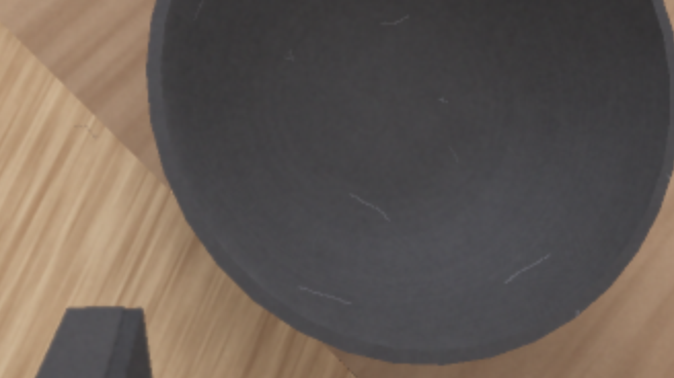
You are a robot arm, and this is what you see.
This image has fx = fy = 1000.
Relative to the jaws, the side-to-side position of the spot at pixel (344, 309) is 0.9 centimeters left.
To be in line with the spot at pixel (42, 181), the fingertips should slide 8.2 centimeters left.
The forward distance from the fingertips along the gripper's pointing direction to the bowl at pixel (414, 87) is 12.6 centimeters.
